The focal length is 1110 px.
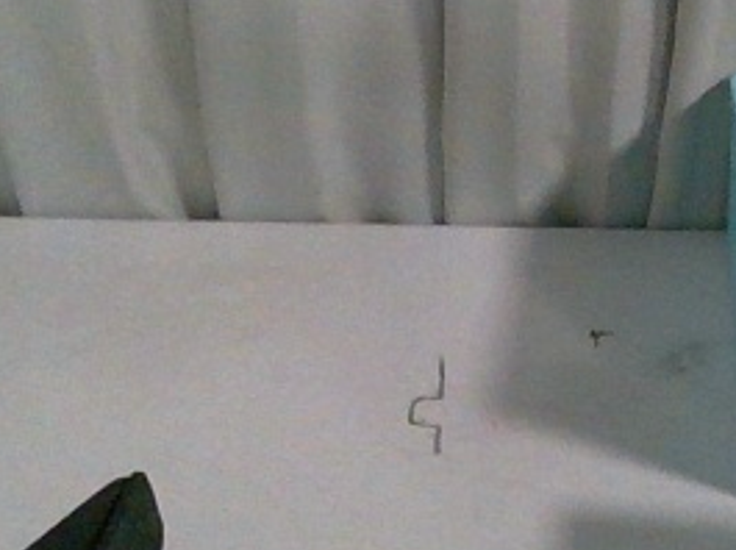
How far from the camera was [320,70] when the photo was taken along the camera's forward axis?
61.1cm

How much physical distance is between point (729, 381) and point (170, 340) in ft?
0.929

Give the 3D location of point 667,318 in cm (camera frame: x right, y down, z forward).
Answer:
(15.9, 2.3, 57.3)

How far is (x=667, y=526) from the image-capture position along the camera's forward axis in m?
0.452

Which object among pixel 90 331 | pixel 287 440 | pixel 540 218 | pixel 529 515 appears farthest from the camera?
pixel 540 218

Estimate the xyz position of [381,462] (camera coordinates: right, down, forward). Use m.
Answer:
(0.007, 0.084, 0.500)

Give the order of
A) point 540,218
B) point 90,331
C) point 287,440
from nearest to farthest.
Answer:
point 287,440 < point 90,331 < point 540,218

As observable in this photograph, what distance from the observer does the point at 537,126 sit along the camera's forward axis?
24.23 inches

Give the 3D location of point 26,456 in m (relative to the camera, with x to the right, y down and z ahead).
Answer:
(-0.153, 0.082, 0.520)

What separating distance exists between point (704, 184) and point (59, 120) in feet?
1.212

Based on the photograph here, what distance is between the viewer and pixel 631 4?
1.850 feet

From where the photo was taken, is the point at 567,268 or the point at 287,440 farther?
the point at 567,268

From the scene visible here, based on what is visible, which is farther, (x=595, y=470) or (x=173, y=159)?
(x=173, y=159)

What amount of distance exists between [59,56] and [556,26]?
0.887 ft

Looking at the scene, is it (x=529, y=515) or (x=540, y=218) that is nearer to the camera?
(x=529, y=515)

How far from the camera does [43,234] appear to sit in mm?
686

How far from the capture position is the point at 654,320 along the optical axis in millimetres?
571

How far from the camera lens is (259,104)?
626 mm

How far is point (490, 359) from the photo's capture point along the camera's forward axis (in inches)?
21.82

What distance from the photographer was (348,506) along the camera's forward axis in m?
0.478

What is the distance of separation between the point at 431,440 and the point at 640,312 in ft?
0.478

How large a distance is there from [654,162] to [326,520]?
28.9 centimetres
